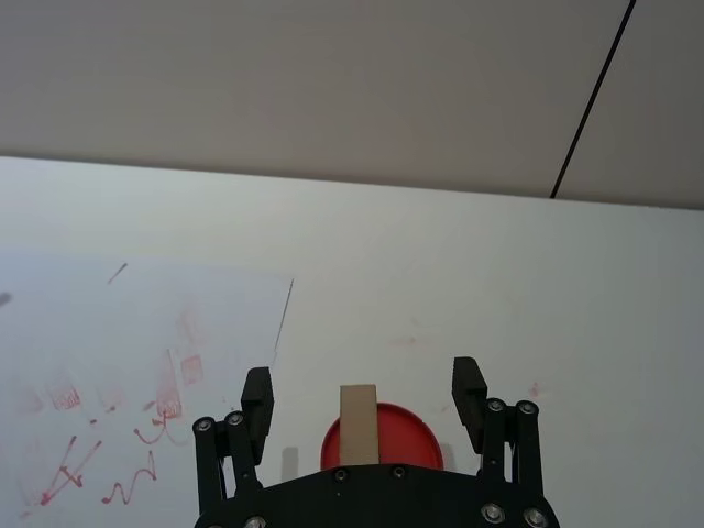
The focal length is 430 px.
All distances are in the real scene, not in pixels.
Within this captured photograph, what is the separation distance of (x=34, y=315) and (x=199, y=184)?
168 mm

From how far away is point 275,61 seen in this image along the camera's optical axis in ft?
1.146

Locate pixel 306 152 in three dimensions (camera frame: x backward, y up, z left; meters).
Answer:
(-0.402, 0.104, 0.042)

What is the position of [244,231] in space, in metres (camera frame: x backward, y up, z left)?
(-0.356, 0.027, 0.088)

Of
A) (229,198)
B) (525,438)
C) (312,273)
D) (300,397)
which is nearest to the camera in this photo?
(525,438)

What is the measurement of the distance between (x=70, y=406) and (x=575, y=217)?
40.8 centimetres

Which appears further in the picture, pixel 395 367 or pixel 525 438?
pixel 395 367

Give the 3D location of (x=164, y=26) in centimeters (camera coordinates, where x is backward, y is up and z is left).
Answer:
(-34.3, 19.0, 15.0)

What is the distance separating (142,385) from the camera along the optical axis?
269 mm

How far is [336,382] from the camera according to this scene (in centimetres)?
27.7

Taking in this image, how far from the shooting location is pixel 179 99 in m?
0.383

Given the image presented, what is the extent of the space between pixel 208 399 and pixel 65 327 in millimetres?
116

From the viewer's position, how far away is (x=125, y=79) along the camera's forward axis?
1.237 ft

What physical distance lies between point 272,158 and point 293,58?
0.095 metres

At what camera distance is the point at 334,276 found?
33.1 cm

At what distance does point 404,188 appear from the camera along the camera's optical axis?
40.2 cm

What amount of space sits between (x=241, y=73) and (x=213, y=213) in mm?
120

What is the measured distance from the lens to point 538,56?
32.1 cm

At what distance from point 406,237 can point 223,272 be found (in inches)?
5.85

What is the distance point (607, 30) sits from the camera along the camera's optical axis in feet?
0.998

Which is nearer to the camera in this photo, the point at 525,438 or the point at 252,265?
the point at 525,438

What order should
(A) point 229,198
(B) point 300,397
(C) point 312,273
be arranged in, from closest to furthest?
(B) point 300,397, (C) point 312,273, (A) point 229,198
